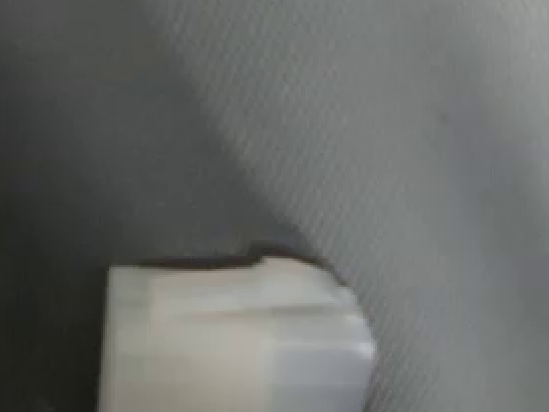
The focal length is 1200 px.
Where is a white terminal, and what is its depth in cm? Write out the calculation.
Position in the image: (236, 369)
Edges: (102, 399), (366, 403)
Size in the image = sqrt((366 - 102)^2 + (403 - 399)^2) = 264 px
Physical size: about 2.5 cm
Depth = focal length * physical size / size in the image = 1200 * 2.5 / 264 = 11.4 cm
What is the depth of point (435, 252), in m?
0.115
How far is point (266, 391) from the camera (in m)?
0.113
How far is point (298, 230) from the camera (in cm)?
11.3
